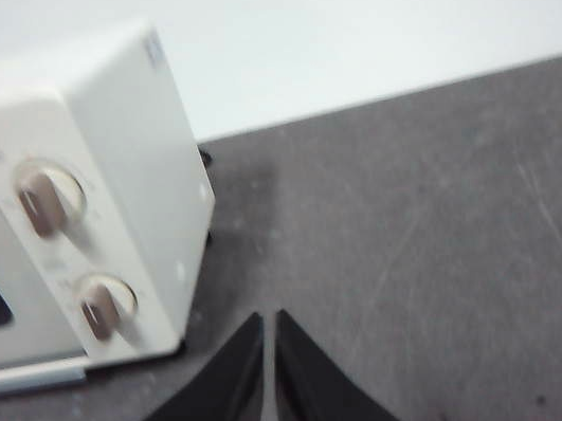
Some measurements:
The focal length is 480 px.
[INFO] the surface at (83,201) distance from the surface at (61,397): 167 mm
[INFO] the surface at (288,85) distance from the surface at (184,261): 419 mm
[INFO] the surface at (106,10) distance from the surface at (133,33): 347 mm
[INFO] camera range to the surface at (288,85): 697 mm
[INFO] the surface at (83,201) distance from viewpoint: 256 mm
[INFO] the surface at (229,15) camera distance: 649 mm
